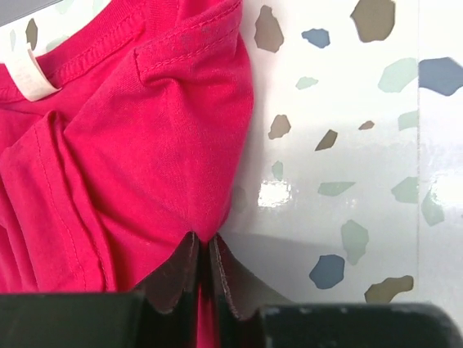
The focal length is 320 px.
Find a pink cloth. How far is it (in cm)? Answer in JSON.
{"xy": [83, 182], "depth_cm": 17.9}
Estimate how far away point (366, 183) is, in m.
0.122
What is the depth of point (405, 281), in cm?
11.7
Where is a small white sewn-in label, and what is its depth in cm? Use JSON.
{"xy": [27, 75], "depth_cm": 18.7}
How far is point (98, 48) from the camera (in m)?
0.177
